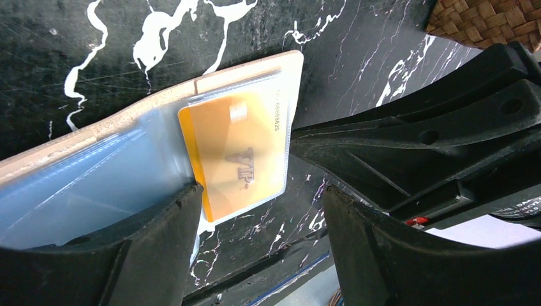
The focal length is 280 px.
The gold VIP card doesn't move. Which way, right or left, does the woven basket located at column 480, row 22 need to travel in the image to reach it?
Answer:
left
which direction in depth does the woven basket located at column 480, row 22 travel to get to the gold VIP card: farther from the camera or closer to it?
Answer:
closer
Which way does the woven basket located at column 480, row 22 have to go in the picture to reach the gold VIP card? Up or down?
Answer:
down
